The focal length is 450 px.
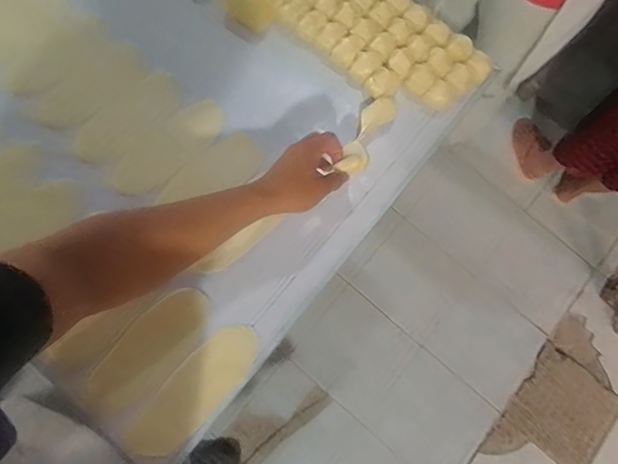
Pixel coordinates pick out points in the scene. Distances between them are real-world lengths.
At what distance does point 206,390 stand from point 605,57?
156.2 cm

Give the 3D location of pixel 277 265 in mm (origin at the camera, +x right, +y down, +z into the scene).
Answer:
(-44, 46, 624)

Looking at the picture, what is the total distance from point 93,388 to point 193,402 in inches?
4.99

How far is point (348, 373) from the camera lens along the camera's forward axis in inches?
54.89

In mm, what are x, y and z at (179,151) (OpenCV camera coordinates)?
(-192, -119, 661)

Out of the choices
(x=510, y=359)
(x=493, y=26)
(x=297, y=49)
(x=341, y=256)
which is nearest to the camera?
(x=341, y=256)

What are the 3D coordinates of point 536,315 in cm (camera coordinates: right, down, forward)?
(77.7, 28.3, 152.3)

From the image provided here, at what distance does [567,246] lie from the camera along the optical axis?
160.7 centimetres

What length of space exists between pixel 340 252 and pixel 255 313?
5.82 inches

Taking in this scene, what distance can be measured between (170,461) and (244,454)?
849mm

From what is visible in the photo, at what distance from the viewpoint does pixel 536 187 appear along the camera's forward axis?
5.254 ft

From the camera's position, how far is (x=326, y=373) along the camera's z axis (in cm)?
138.8

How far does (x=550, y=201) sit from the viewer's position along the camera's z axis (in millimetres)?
1593

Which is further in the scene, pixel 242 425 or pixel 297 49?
pixel 242 425

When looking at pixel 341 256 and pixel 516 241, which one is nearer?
pixel 341 256

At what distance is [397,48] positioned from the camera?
716 mm

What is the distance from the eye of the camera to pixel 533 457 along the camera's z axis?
1.383m

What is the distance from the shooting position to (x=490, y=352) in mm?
1538

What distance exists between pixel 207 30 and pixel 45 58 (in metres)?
0.247

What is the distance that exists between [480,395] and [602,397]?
0.393m

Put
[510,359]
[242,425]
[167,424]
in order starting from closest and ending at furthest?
1. [167,424]
2. [242,425]
3. [510,359]

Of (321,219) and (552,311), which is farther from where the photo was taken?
(552,311)

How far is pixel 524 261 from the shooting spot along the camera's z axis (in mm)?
1599
